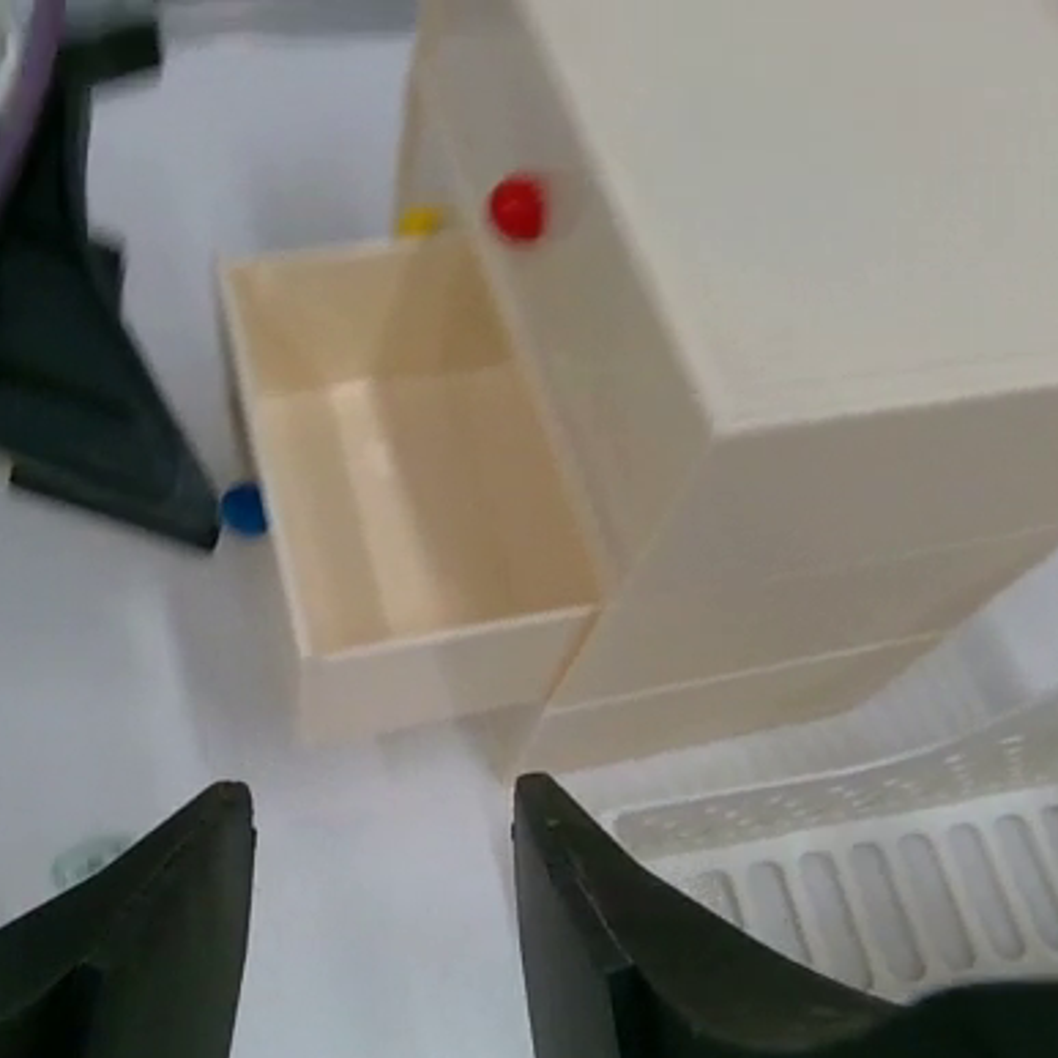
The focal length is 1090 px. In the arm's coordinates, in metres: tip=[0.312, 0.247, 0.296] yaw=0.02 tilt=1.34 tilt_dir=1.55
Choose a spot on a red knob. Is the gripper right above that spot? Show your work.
Red knob: at (520, 198)
Going straight down, the gripper lands at: (290, 1056)
Offset right in the picture ≈ 0.045 m
Offset up in the picture ≈ 0.202 m
Picture right, in the arm's axes = (cos(yaw), sin(yaw)) = (cos(0.02), sin(0.02)) = (1.000, 0.020)
Picture up, in the arm's axes = (-sin(yaw), cos(yaw)) = (-0.020, 1.000)
Move = offset right × picture right + offset up × picture up = 0.045 × (1.000, 0.020) + 0.202 × (-0.020, 1.000) = (0.041, 0.203) m
New position = tip + move = (0.312, 0.247) + (0.041, 0.203) = (0.353, 0.450) m
Length of the move = √(0.041² + 0.203²) = 0.207 m
Lined up (within 0.02 m)? 0.207 ≥ 0.02, so no
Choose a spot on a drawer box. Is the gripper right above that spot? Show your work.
Drawer box: at (436, 567)
Going straight down, the gripper lands at: (290, 1056)
Offset right in the picture ≈ 0.040 m
Offset up in the picture ≈ 0.155 m
Picture right, in the arm's axes = (cos(yaw), sin(yaw)) = (cos(0.02), sin(0.02)) = (1.000, 0.020)
Picture up, in the arm's axes = (-sin(yaw), cos(yaw)) = (-0.020, 1.000)
Move = offset right × picture right + offset up × picture up = 0.040 × (1.000, 0.020) + 0.155 × (-0.020, 1.000) = (0.037, 0.156) m
New position = tip + move = (0.312, 0.247) + (0.037, 0.156) = (0.349, 0.403) m
Length of the move = √(0.037² + 0.156²) = 0.160 m
Lined up (within 0.02 m)? 0.160 ≥ 0.02, so no
